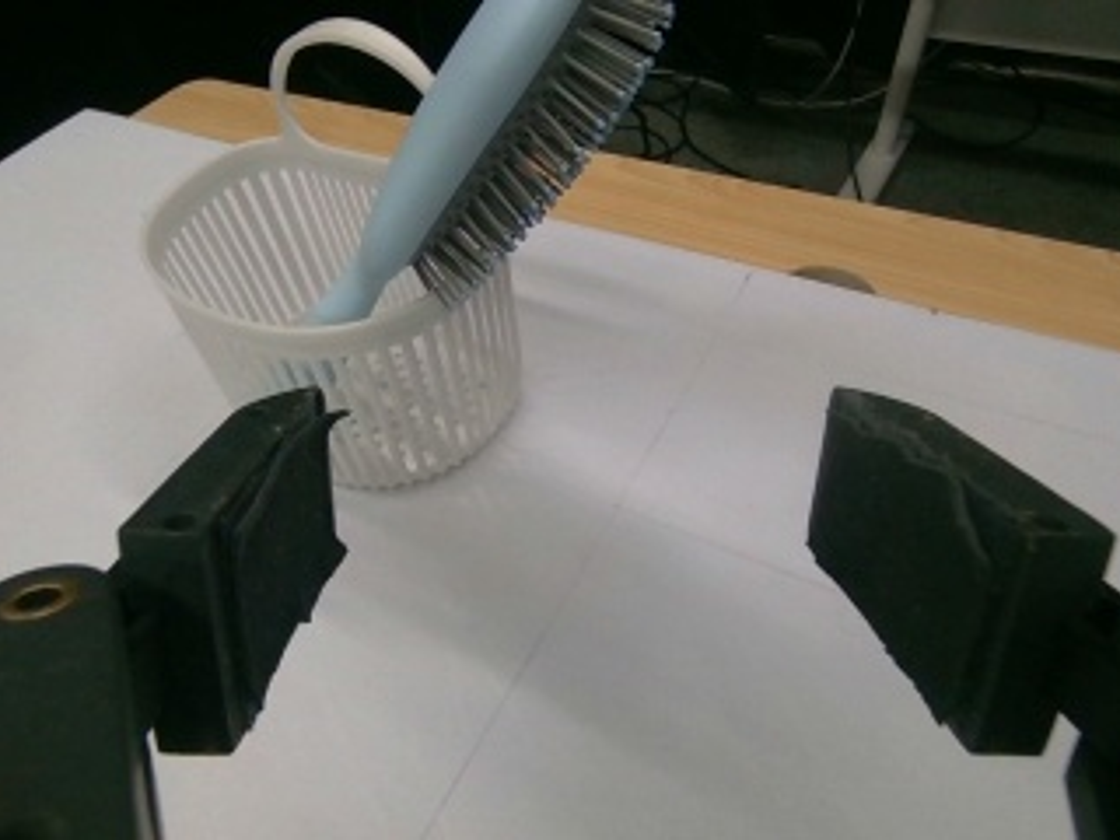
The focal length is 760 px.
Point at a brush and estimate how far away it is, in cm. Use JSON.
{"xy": [544, 71], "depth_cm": 17.3}
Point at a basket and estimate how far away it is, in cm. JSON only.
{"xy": [253, 225], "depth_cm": 32.4}
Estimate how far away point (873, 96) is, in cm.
173.5
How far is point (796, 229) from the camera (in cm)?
40.9
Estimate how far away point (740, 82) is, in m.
1.835
